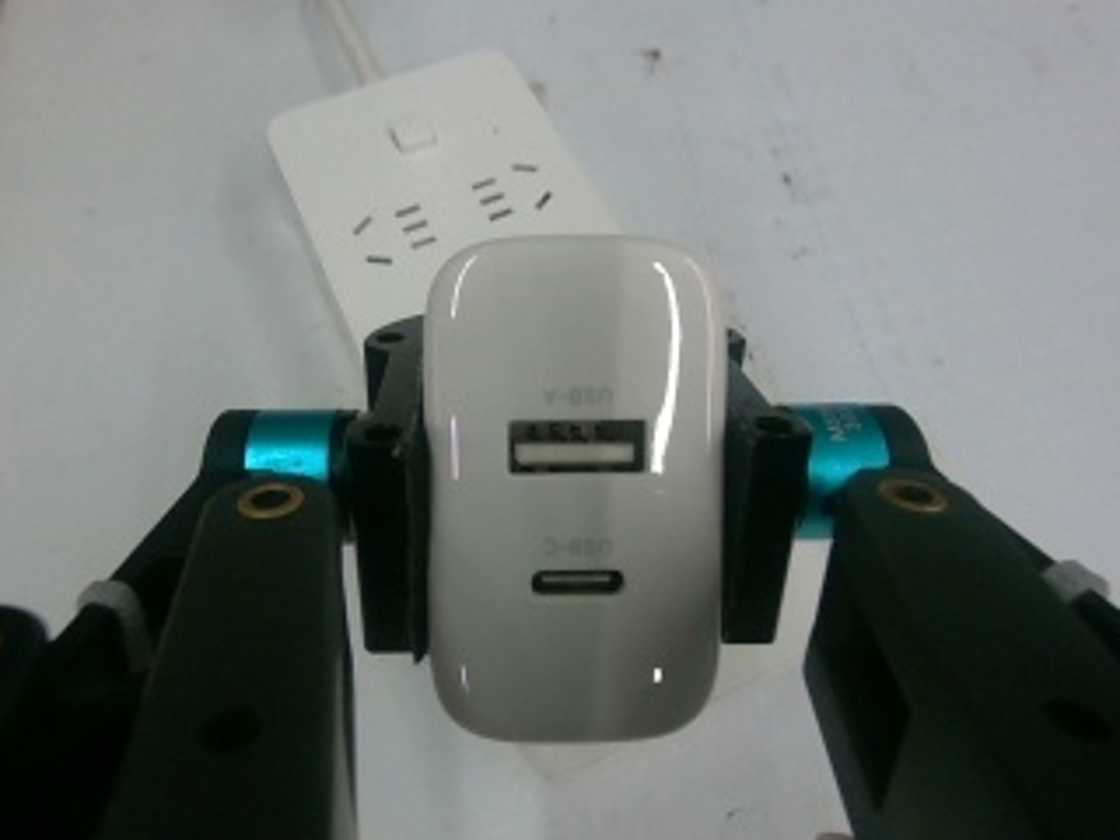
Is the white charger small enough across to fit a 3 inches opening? yes
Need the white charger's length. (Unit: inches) 2.4
